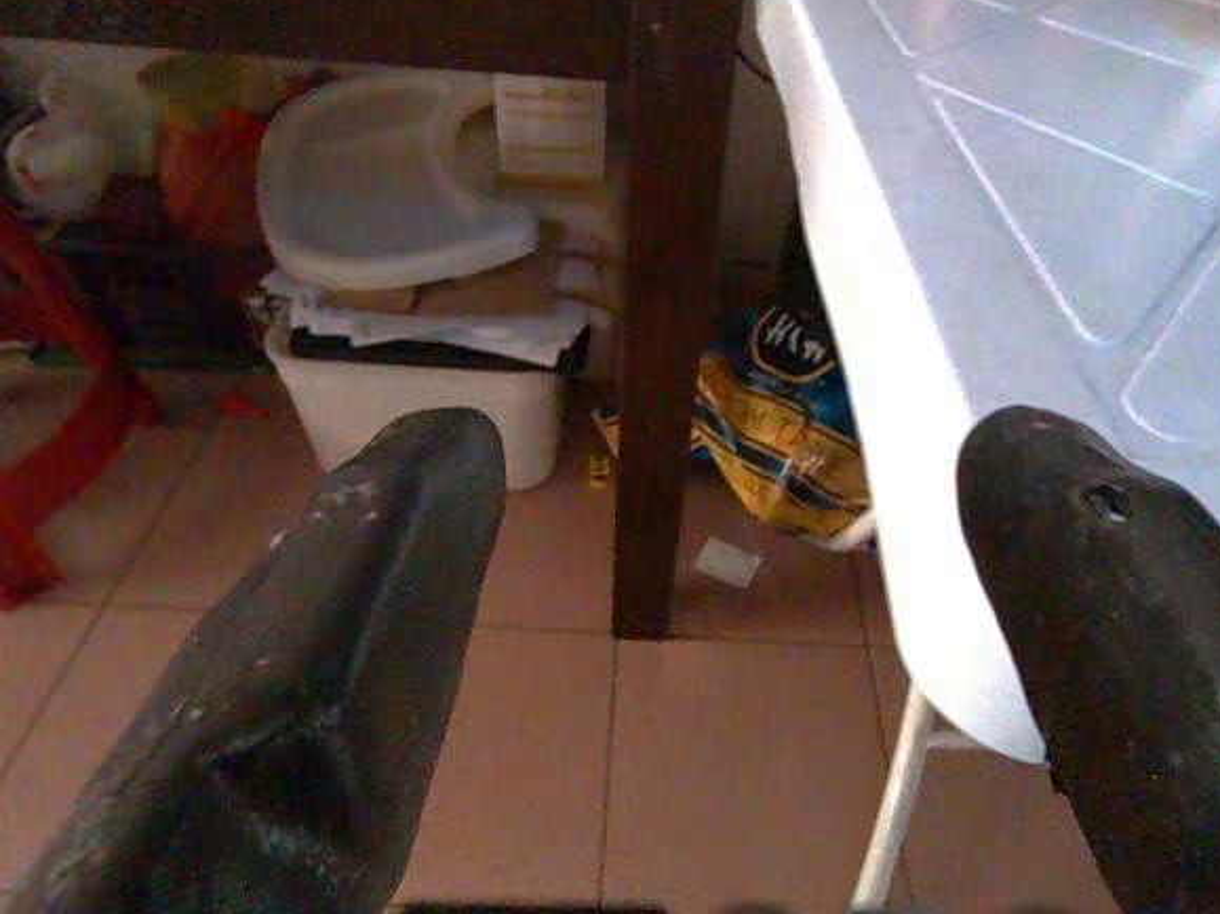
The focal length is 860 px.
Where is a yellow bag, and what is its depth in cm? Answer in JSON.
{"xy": [791, 432], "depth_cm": 87.2}
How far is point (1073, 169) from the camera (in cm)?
22.9
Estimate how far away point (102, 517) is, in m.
0.91
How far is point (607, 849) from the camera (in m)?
0.74
